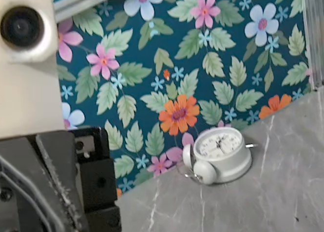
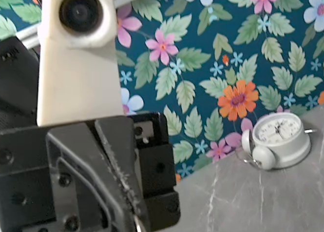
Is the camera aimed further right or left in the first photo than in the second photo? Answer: Right
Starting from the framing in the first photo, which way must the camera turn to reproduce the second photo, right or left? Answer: Left
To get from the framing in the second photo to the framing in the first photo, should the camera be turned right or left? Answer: Right
